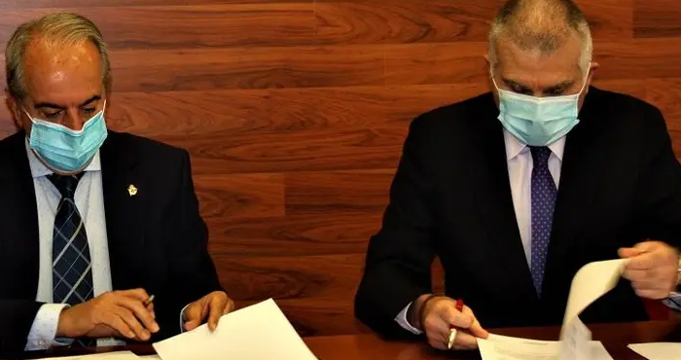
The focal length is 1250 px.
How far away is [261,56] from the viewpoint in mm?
4365

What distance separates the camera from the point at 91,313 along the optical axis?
2814 millimetres

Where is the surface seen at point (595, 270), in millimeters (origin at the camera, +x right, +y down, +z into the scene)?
(548, 193, 2680)

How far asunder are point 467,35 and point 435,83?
203 millimetres

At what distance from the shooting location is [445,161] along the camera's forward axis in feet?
11.1

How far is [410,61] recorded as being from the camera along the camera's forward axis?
444 cm

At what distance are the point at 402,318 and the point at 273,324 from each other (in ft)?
1.08

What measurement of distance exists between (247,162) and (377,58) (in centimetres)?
59

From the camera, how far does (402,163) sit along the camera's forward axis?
3445 millimetres

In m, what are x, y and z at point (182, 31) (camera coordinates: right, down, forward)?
(-0.55, -0.51, 4.32)

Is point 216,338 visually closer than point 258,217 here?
Yes

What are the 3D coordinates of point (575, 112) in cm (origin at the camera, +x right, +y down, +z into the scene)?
(61, -18, 326)

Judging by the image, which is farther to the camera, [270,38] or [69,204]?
[270,38]

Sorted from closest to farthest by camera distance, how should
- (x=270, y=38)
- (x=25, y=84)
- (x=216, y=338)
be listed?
1. (x=216, y=338)
2. (x=25, y=84)
3. (x=270, y=38)

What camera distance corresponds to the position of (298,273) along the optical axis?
452cm

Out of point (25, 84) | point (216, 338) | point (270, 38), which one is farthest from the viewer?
point (270, 38)

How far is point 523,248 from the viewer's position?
3.29m

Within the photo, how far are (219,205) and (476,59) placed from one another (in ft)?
3.45

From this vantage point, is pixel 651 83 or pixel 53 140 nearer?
pixel 53 140

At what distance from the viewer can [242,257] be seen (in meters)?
4.48

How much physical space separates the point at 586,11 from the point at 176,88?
148cm

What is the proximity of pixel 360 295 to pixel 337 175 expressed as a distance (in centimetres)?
139

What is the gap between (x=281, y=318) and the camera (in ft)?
9.37
